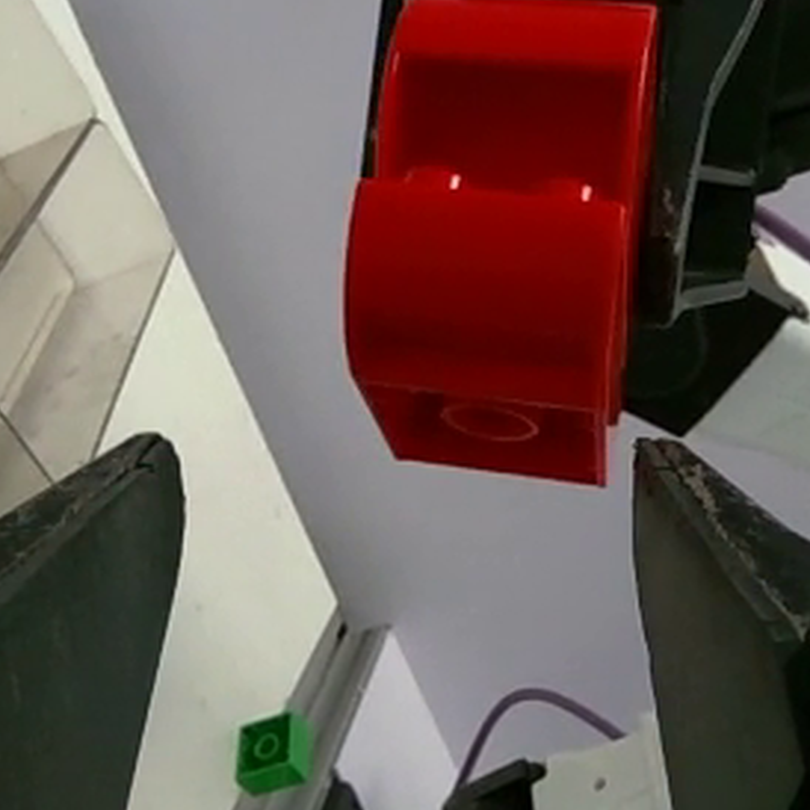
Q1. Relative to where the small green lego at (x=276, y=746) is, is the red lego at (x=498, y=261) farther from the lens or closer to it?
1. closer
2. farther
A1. 1

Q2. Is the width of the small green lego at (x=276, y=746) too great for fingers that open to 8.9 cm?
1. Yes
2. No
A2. 2

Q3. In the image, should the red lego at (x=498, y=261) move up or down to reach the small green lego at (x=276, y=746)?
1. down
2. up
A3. 1

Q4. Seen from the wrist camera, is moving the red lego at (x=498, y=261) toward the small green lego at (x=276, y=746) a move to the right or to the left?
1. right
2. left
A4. 2

